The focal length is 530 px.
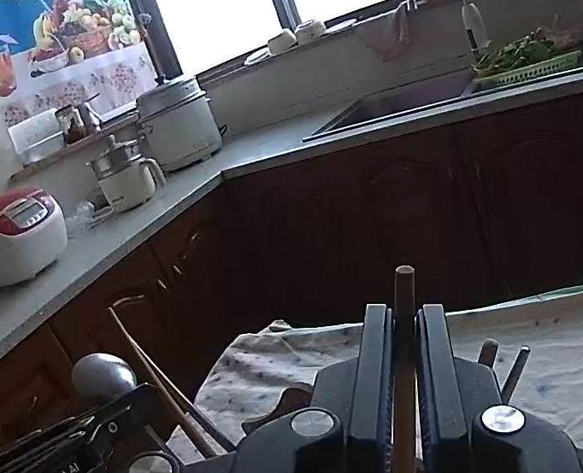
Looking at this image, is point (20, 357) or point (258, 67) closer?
point (20, 357)

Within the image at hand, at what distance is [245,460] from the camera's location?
0.075m

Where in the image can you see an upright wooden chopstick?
[404, 298]

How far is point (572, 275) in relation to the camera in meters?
1.206

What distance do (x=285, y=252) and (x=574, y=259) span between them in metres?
0.829

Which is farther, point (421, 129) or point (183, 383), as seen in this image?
point (183, 383)

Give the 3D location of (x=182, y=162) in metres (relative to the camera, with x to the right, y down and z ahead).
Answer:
(-0.395, -0.255, 1.851)

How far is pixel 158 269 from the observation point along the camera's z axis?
1334 mm

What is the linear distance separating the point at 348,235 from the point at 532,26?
852mm

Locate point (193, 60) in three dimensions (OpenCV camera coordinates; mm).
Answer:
(-481, -806, 2350)

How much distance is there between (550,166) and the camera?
3.603 feet

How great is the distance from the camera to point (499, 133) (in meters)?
1.120

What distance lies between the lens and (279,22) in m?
2.047

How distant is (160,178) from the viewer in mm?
1550

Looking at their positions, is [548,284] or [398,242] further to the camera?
[398,242]

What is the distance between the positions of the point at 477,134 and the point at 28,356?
1.117 meters

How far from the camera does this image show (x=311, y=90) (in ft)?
6.274

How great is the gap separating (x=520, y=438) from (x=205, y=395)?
557mm
